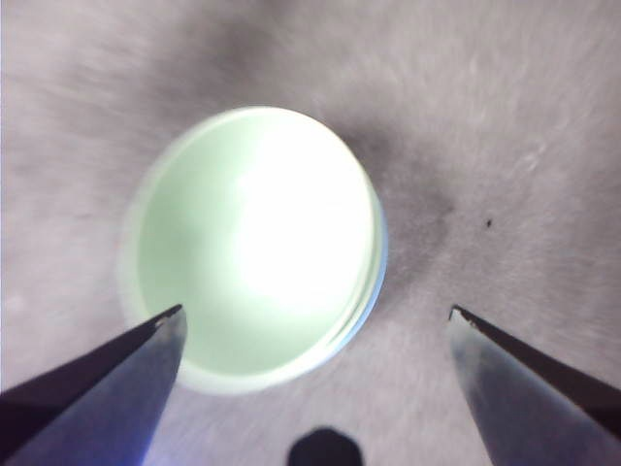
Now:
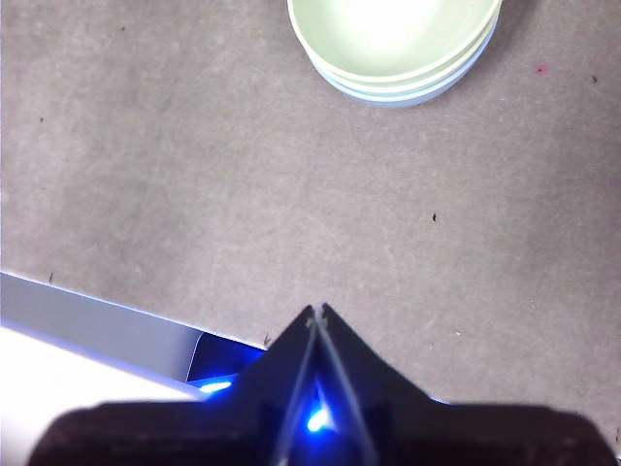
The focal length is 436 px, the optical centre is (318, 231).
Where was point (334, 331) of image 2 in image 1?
on the gripper
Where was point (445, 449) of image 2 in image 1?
on the gripper
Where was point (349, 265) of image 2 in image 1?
out of view
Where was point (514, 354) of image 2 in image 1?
out of view
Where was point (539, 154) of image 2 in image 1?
out of view
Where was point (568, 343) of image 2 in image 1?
out of view
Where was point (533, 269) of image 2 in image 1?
out of view
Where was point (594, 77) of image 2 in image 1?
out of view
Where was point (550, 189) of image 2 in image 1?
out of view
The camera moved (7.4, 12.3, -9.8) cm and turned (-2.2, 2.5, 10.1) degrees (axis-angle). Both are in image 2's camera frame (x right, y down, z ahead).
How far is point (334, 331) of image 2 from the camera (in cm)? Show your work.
Same point in image 1: it moves with the camera, so can't triangulate
Estimated depth ≈ 11.0 cm
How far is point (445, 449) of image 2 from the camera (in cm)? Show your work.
Same point in image 1: it moves with the camera, so can't triangulate
Estimated depth ≈ 5.3 cm
